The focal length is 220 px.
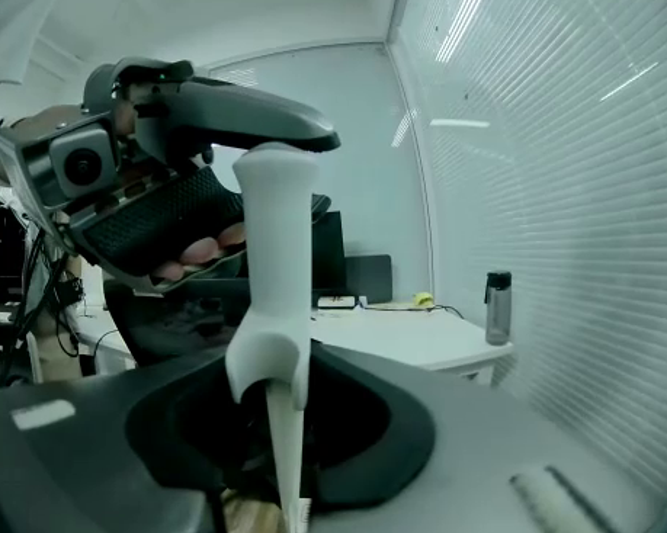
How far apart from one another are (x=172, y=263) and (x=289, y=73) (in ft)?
5.03

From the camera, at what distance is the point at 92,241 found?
7.1 cm

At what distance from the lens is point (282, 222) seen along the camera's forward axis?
7.5cm

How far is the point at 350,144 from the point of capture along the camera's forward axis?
1.10 metres

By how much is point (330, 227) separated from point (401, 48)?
1.19m

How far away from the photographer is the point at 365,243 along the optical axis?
1148 mm

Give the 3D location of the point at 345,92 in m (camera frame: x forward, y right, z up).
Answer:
(1.077, 0.118, 1.020)

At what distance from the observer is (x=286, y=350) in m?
0.09

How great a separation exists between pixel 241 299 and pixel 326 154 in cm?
98.1

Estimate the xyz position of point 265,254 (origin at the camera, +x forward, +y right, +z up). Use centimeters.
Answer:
(7.8, -2.5, 0.4)

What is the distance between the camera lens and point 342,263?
3.296 feet

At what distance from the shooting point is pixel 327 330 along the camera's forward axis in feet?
2.67

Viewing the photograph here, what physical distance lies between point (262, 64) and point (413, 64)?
0.95m

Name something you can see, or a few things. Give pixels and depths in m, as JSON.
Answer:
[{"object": "thick white handle", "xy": [278, 256], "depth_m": 0.079}]

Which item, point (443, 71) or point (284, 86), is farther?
point (284, 86)

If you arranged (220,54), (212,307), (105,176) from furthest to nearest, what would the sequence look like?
(220,54), (212,307), (105,176)

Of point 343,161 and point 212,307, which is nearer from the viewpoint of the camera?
point 212,307

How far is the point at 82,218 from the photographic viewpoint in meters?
0.07
